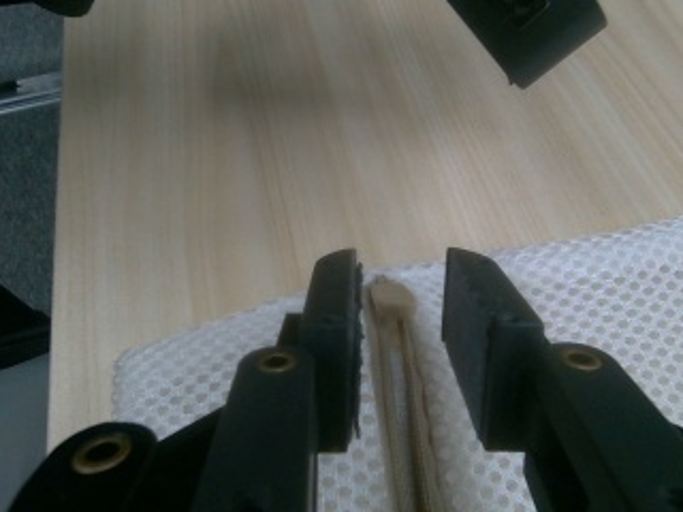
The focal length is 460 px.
Of the surface at (477, 267) and the zipper at (393, 361), the camera is closer to the surface at (477, 267).
Comparing the surface at (660, 295) with the surface at (509, 237), the object at greater depth is the surface at (509, 237).
The depth of the surface at (237, 421) is 2.2in.
Between the surface at (84, 218) and the surface at (310, 338), the one that comes first in depth is the surface at (310, 338).
The surface at (131, 101) appears at a camera distance of 7.3in.
The surface at (477, 267) and the zipper at (393, 361) are 1.4in apart.
